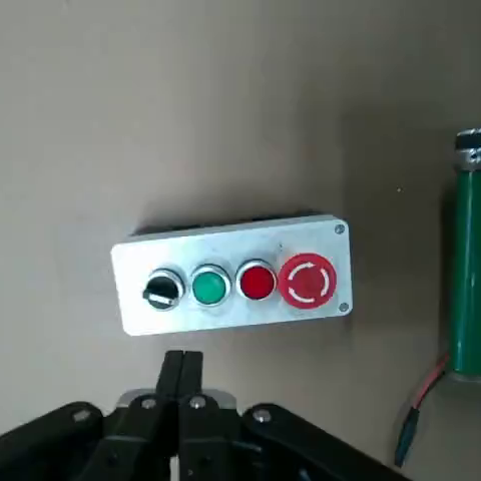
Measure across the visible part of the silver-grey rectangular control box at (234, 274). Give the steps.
True span ~ 16.9 cm
Opposite edges: (116, 288), (350, 262)
Apparent span = sqrt((350 - 116)**2 + (288 - 262)**2) = 235 px
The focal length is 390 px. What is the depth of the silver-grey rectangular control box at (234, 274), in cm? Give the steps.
Distance = focal length * true span / apparent span = 390 * 16.9 / 235 = 28.0 cm
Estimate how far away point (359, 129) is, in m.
0.321
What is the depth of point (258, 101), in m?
0.321
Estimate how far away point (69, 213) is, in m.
0.345
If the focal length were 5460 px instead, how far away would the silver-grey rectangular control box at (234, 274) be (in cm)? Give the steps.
Distance = focal length * true span / apparent span = 5460 * 16.9 / 235 = 392.7 cm
